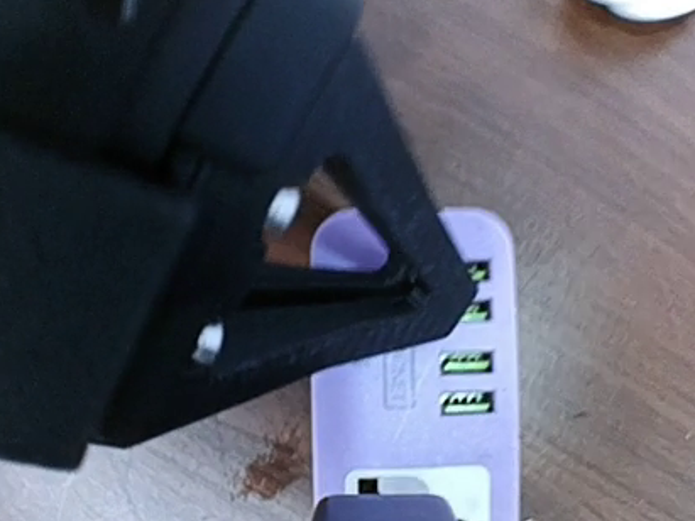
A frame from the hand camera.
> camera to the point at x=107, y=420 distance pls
69 mm.
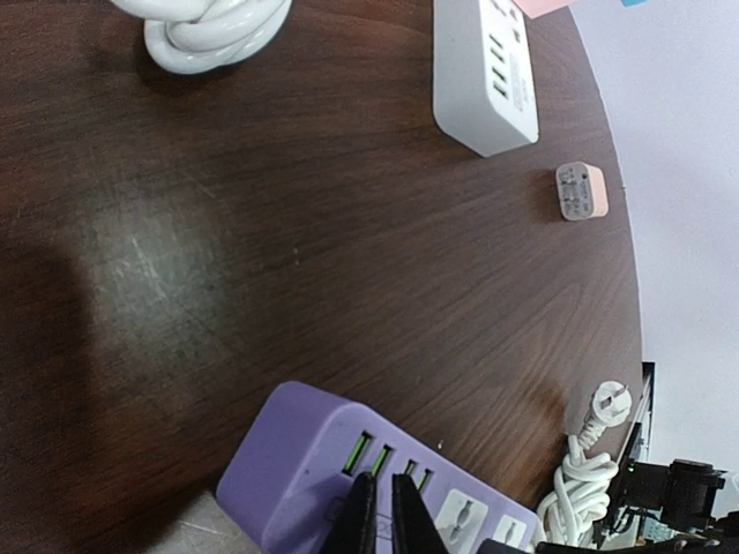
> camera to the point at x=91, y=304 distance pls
79 mm.
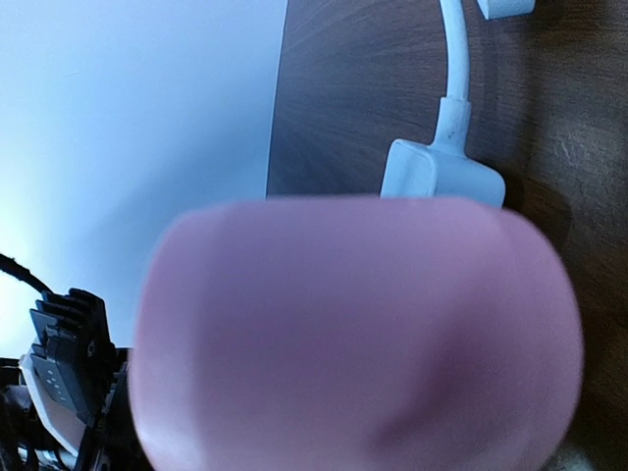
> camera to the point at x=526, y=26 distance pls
84 mm.
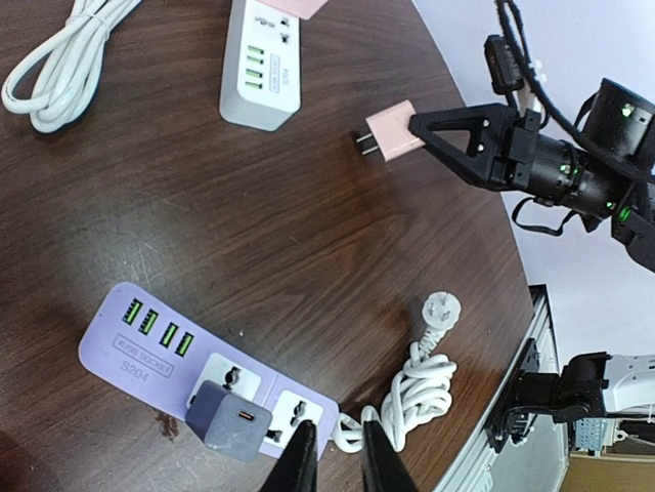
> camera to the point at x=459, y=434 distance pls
351 mm.
